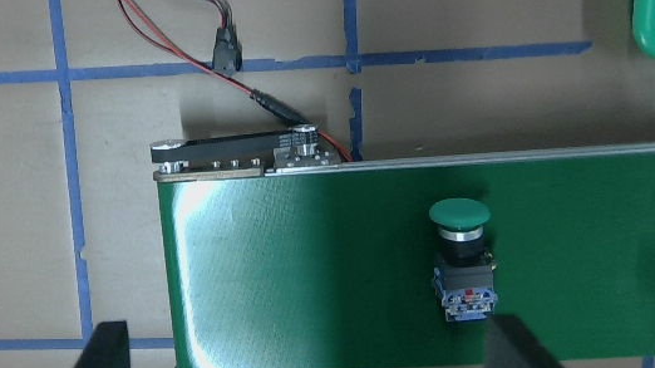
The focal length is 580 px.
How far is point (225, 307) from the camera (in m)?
0.425
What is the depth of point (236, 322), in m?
0.426
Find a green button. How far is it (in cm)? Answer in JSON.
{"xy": [456, 214], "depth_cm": 39.6}
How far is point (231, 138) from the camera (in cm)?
43.5
